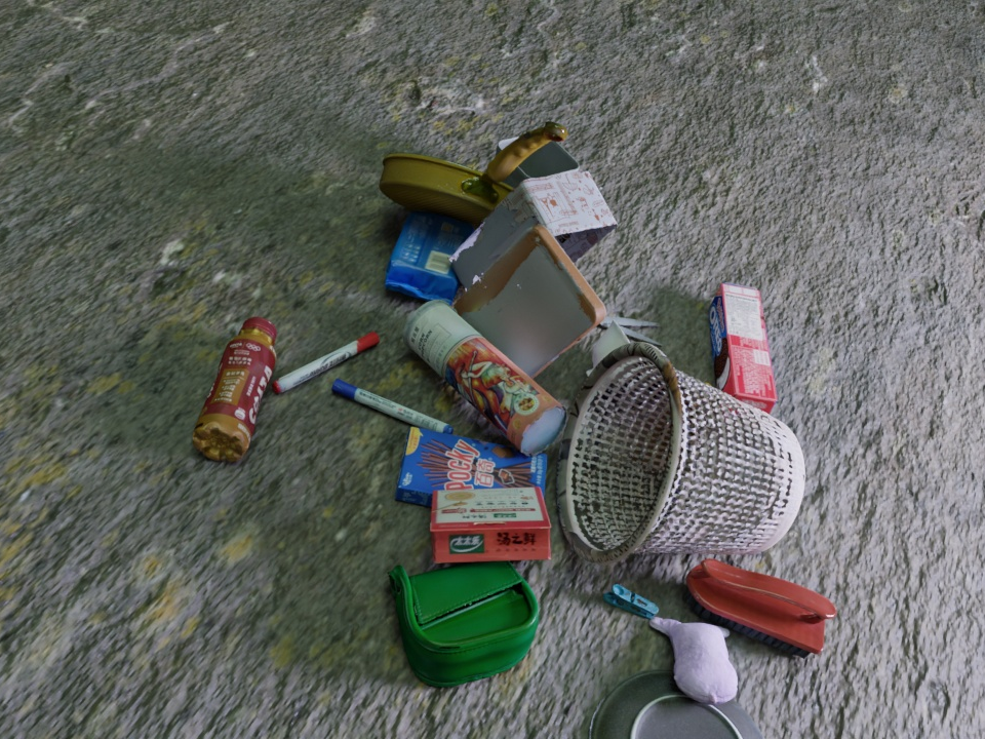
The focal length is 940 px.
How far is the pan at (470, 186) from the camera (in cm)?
115.1
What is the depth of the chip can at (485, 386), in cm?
107.0
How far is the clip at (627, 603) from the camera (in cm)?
95.5
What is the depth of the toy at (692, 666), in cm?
90.8
